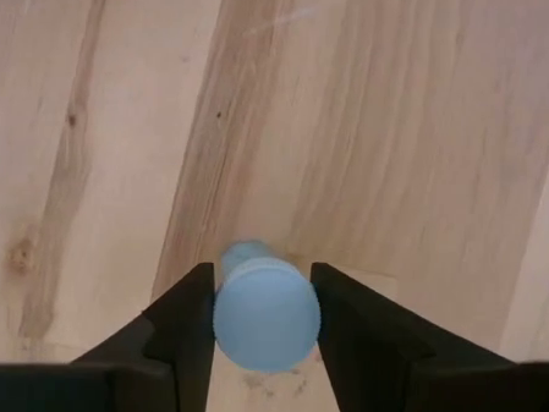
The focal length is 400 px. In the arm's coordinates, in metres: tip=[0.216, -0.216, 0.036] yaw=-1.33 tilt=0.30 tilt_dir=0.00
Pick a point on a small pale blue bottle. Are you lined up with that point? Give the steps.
Small pale blue bottle: pixel (267, 318)
Spot straight below the gripper: (260, 281)
Offset right in the picture: about 0.000 m
Offset up in the picture: about -0.006 m
Picture right, in the arm's axes = (cos(yaw), sin(yaw)) = (cos(-1.33), sin(-1.33)) = (0.238, -0.971)
Picture up, in the arm's axes = (-sin(yaw), cos(yaw)) = (0.971, 0.238)
Move = offset right * picture right + offset up * picture up = 0.000 * (0.238, -0.971) + (-0.006) * (0.971, 0.238) = (-0.006, -0.001) m
Target = tip + move = (0.216, -0.216) + (-0.006, -0.001) = (0.210, -0.217) m
Distance to move = sqrt((-0.006)^2 + (-0.001)^2) = 0.006 m
Lined up (within 0.02 m)? 0.006 < 0.02, so yes
